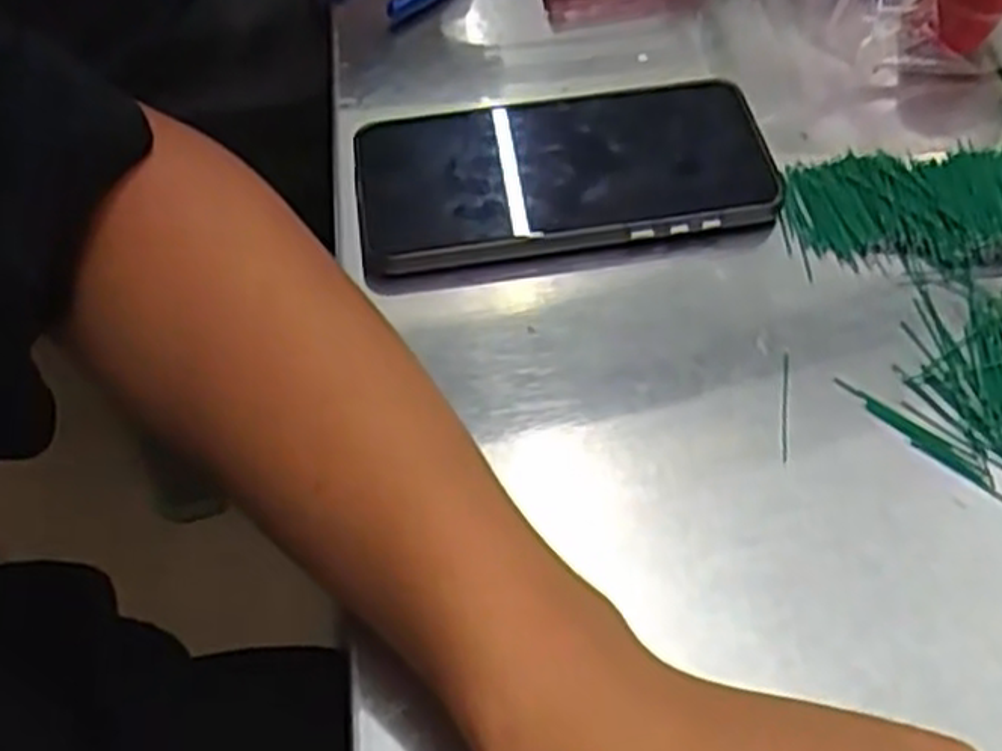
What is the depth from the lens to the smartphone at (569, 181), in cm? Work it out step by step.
Opposite edges: (356, 205), (768, 149)
Actual span parallel to the image plane ≈ 16.6 cm
Span in pixels = √((768 − 356)² + (205 − 149)²) = 416 px
Focal length ≈ 1030 px
Depth = focal length × actual span ÷ span in pixels = 1030 × 16.6 ÷ 416 = 41.1 cm
